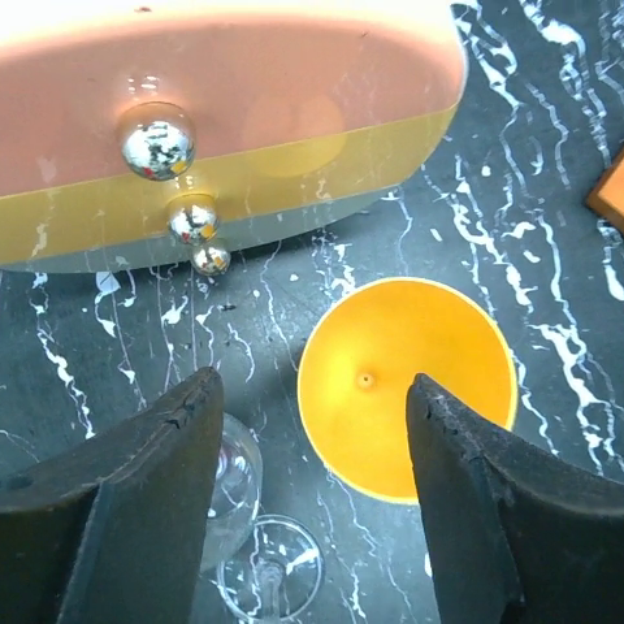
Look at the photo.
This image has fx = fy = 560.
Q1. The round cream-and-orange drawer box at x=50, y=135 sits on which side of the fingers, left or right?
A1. left

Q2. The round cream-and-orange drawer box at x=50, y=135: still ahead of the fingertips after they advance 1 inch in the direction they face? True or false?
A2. true

